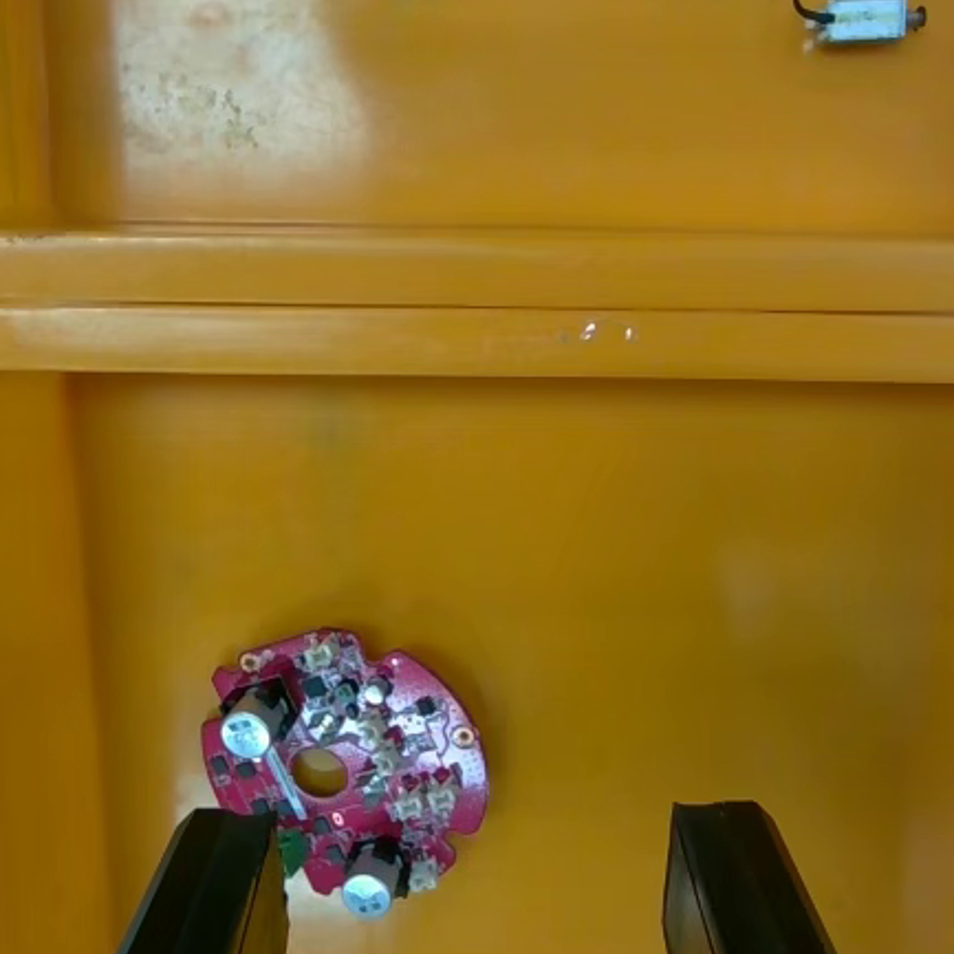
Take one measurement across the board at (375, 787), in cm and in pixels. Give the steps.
True size ≈ 9.4 cm
Opposite edges: (242, 654), (451, 863)
Size in the image = √((451 − 242)² + (863 − 654)²) = 296 px
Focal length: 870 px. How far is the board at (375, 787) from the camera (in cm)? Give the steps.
Distance = focal length × true size ÷ size in the image = 870 × 9.4 ÷ 296 = 27.6 cm
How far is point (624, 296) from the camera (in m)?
0.190
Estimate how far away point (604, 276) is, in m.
0.189
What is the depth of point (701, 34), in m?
0.240
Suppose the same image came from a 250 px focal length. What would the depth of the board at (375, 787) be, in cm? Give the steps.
Distance = focal length × true size ÷ size in the image = 250 × 9.4 ÷ 296 = 7.9 cm
